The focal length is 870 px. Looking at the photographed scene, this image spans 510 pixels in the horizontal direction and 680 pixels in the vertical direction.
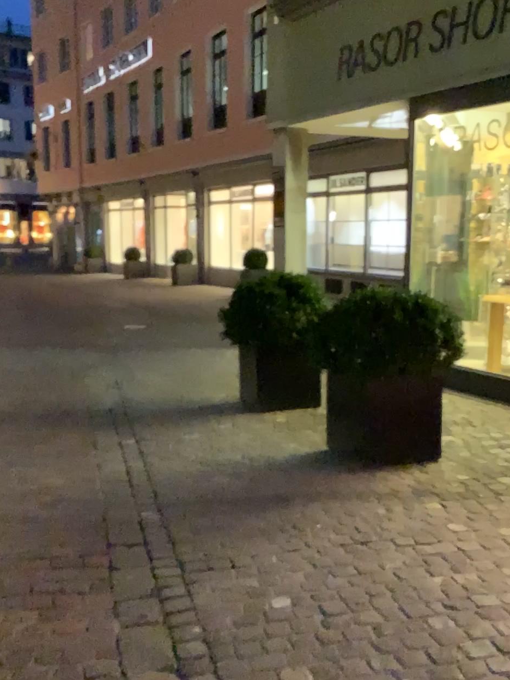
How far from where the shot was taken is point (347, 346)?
4705mm

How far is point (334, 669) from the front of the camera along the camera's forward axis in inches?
99.4

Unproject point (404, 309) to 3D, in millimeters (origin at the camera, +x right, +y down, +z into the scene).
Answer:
(793, -160, 4605)

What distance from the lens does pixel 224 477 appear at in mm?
4589

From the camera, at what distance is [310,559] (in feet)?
11.2

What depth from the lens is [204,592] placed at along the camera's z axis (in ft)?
10.2

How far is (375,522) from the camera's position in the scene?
3.82 meters

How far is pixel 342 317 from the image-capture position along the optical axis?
4690 millimetres

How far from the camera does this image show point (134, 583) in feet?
10.4

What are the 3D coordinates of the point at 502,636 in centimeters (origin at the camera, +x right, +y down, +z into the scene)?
(77, 93, 268)

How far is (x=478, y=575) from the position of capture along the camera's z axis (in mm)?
3171
